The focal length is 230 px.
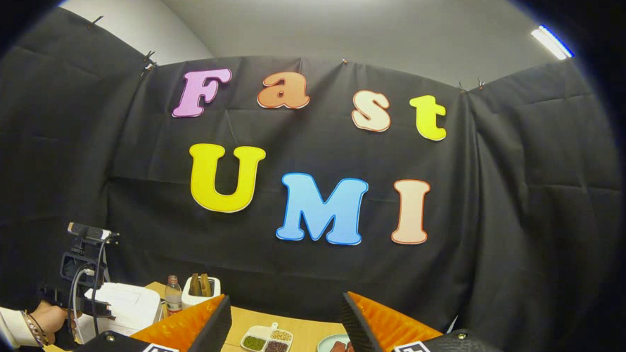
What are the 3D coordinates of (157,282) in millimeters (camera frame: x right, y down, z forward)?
(-703, 533, 737)

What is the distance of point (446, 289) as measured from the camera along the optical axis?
0.716 metres

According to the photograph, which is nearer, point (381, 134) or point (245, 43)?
point (381, 134)

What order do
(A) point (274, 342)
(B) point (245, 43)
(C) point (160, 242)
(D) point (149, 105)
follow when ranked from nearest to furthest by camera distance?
(A) point (274, 342) < (C) point (160, 242) < (D) point (149, 105) < (B) point (245, 43)

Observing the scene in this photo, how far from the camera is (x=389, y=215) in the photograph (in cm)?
87.5

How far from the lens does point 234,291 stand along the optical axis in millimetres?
771

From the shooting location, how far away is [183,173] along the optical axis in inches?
33.20

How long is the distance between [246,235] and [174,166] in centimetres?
46.9

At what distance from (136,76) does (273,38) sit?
71.70 inches

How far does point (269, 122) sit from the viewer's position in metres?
0.937

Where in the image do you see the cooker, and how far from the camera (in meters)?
[132,302], 0.338 meters

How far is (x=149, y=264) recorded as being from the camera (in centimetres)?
74.6

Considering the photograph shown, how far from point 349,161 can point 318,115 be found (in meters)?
0.271

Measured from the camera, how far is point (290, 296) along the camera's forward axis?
78.3cm

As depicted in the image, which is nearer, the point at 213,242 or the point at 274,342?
the point at 274,342

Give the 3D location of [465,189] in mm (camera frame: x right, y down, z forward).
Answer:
(716, 41, 877)

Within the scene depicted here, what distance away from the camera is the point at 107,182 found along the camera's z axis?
75.8 centimetres

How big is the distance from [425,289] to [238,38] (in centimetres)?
311.6
